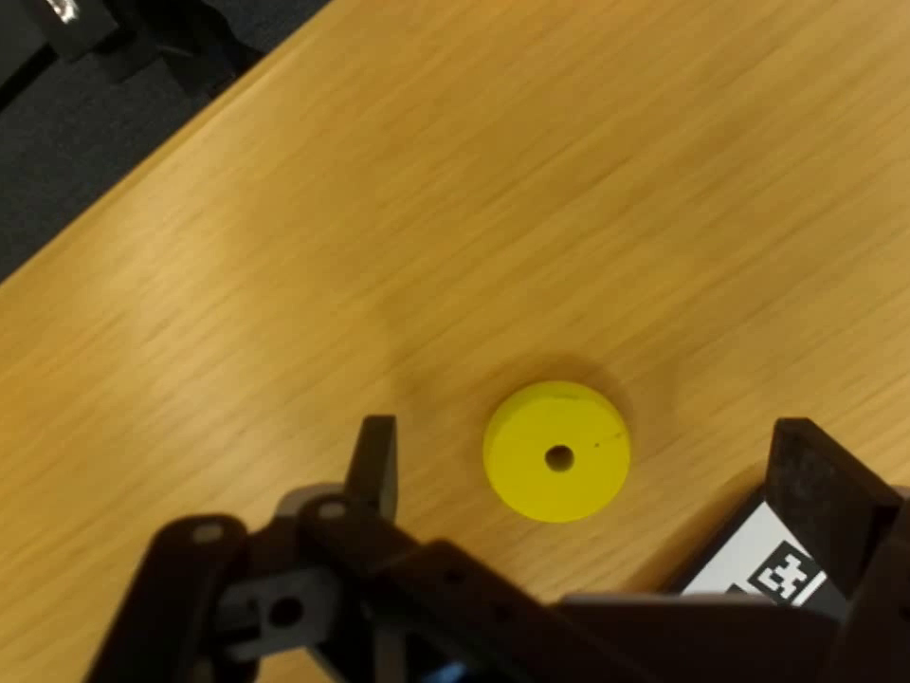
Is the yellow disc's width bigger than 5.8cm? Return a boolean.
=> False
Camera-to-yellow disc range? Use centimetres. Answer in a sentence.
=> It's 17.4cm away.
